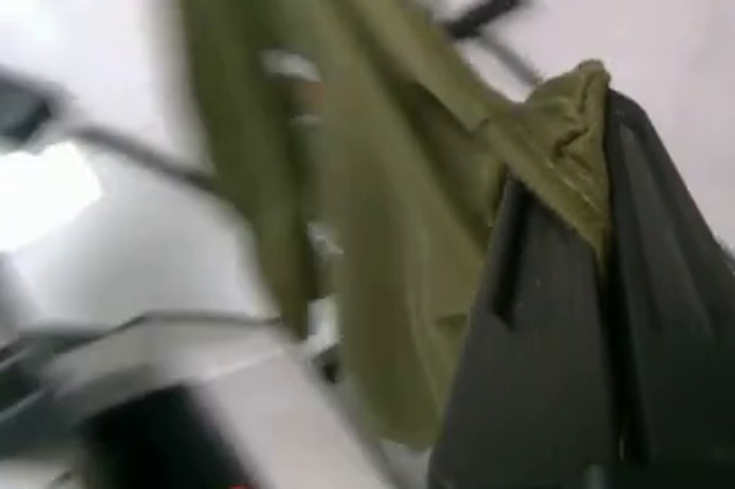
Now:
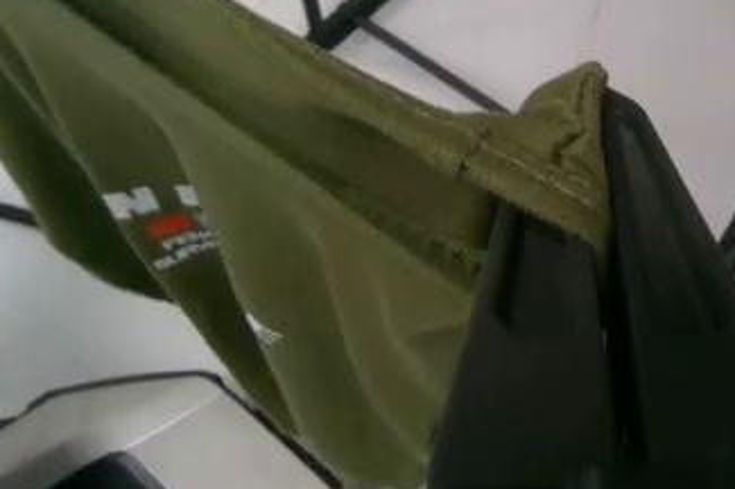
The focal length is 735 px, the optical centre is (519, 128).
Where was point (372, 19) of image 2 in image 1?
[490, 28]
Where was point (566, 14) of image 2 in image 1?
[676, 54]
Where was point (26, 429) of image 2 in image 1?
[116, 345]
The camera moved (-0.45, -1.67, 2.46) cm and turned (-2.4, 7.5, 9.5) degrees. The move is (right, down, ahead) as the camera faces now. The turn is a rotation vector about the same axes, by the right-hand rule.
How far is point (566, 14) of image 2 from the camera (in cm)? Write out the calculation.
Match in image 1: (676, 54)
Lens distortion: small
With the camera's turn undone = (676, 54) rotated by (2.4, -7.5, -9.5) degrees = (562, 8)
Disparity in y = 8 - 14 = -6 px, too small to triangulate
Depth by eye: about 130.3 cm
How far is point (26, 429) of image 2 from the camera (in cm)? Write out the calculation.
Match in image 1: (116, 345)
Lens distortion: too large to triangulate
Depth by eye: about 65.9 cm
